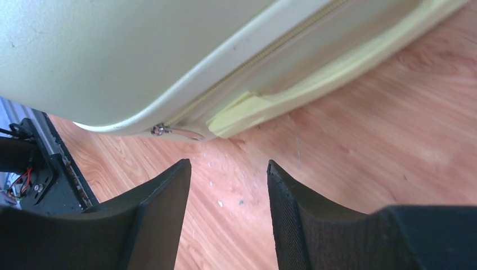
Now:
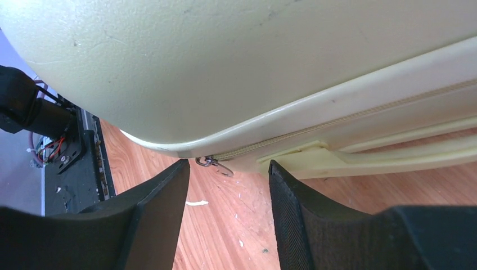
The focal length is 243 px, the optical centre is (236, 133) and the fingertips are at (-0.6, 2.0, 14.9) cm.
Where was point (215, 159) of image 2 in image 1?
[166, 126]
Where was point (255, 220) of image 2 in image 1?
[226, 181]
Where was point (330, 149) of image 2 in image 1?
[259, 95]
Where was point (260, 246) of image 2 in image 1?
[236, 200]
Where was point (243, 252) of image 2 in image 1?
[224, 210]
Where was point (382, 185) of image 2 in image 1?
[316, 117]
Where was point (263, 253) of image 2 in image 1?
[240, 205]
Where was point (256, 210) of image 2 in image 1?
[226, 172]
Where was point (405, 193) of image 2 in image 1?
[336, 119]
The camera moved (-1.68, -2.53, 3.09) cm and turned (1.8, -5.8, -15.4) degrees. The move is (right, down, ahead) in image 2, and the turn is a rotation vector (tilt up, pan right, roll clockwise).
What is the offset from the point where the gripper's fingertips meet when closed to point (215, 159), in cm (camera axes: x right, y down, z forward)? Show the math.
Same point in image 1: (166, 126)
Lens distortion: small
Corrected for the turn = (166, 126) rotated by (-1.8, 5.8, 15.4) degrees = (195, 119)
Shift in y = 119 − 159 = -40 px
Pixels from centre = 119 − 133 = -14 px
Depth = (focal length × move down − pixels from centre × move ahead) / shift = (243 × (-2.53) − (-14) × 3.09) / (-40) = (-614.79 − (-43.26)) / (-40) = -571.53 / (-40) = 14.3 cm
Right of the camera = (x − centre x) × depth / focal length = (215 − 236) × 14.3 / 243 = -1.2 cm
Down from the camera = (y − centre y) × depth / focal length = (159 − 133) × 14.3 / 243 = 1.5 cm
From the fingertips = (right, down, depth) − fingertips = (-1.2, 1.5, 14.3) − (-0.6, 2.0, 14.9) = (-0.6, -0.5, -0.6) cm
Between the fingers? yes
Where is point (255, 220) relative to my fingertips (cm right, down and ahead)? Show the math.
Same point in image 1: (226, 181)
Lens distortion: small
Corrected for the turn = (226, 181) rotated by (-1.8, 5.8, 15.4) degrees = (237, 188)
Shift in y = 188 − 220 = -32 px
Pixels from centre = 188 − 133 = 55 px
Depth = (focal length × move down − pixels from centre × move ahead) / shift = (243 × (-2.53) − 55 × 3.09) / (-32) = (-614.79 − 169.95) / (-32) = -784.74 / (-32) = 24.5 cm
Right of the camera = (x − centre x) × depth / focal length = (255 − 236) × 24.5 / 243 = 1.9 cm
Down from the camera = (y − centre y) × depth / focal length = (220 − 133) × 24.5 / 243 = 8.8 cm
From the fingertips = (right, down, depth) − fingertips = (1.9, 8.8, 24.5) − (-0.6, 2.0, 14.9) = (2.5, 6.8, 9.6) cm
Between the fingers? no
